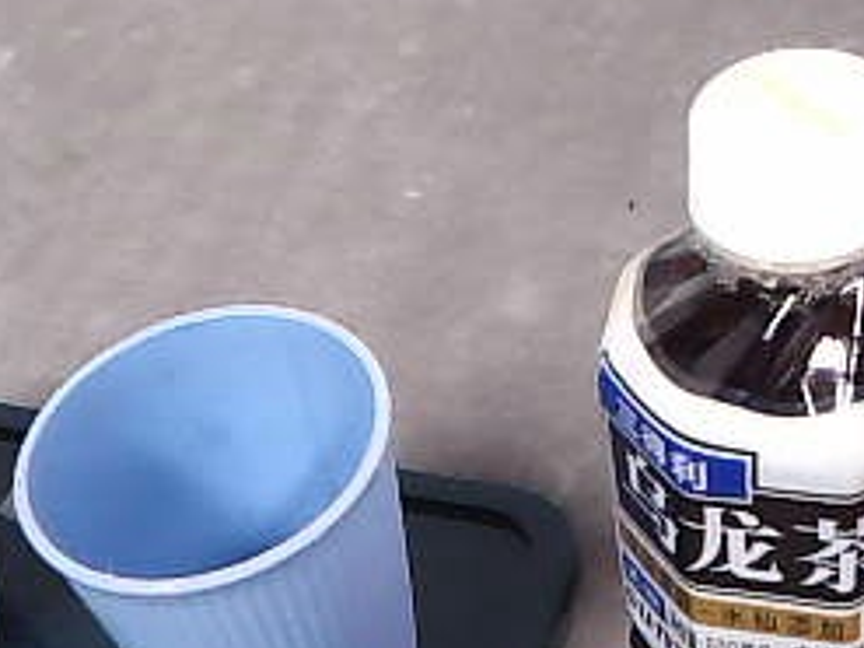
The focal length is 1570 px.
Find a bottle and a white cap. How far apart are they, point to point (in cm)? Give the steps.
Bottle: pixel (795, 345), depth ~ 23.0 cm
White cap: pixel (795, 127), depth ~ 22.0 cm
Gap across the image ~ 3.0 cm
Depth gap = 23.0 - 22.0 = 1.0 cm
Straight-line distance = sqrt(gap across the image**2 + depth gap**2) = sqrt(3.0**2 + 1.0**2) = 3.2 cm
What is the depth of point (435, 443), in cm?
46.8
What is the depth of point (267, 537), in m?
0.399
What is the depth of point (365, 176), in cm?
56.1
